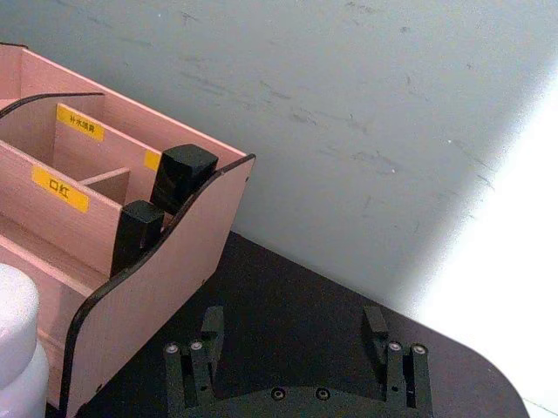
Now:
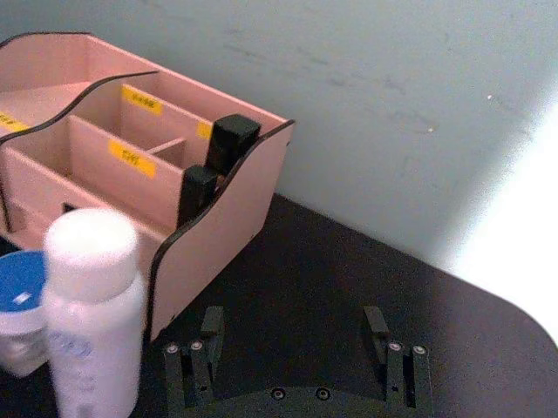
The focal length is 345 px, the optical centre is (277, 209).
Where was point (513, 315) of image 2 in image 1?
[478, 364]
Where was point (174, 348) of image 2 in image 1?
on the gripper
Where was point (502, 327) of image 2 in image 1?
[469, 378]
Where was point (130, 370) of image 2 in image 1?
out of view
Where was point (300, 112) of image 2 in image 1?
[260, 147]
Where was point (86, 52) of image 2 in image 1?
[18, 66]
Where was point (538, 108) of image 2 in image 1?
[494, 154]
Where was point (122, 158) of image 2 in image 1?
[48, 189]
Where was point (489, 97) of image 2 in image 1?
[450, 141]
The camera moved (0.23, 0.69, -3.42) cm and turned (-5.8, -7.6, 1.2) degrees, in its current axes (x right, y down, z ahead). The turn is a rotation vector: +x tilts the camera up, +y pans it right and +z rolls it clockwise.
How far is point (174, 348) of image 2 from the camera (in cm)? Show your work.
Same point in image 1: it moves with the camera, so can't triangulate
Estimated depth: about 13.3 cm
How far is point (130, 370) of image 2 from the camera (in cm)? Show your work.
Same point in image 1: out of view, so can't triangulate
Estimated depth: about 18.1 cm
